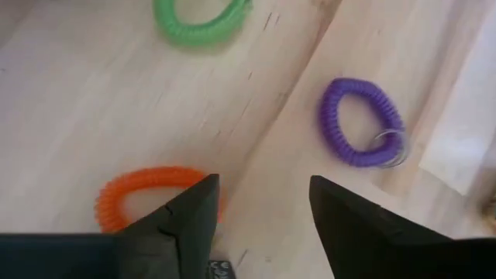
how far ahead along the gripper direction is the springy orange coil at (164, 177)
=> 1.0 centimeters.
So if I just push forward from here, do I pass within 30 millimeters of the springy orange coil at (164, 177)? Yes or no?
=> No.
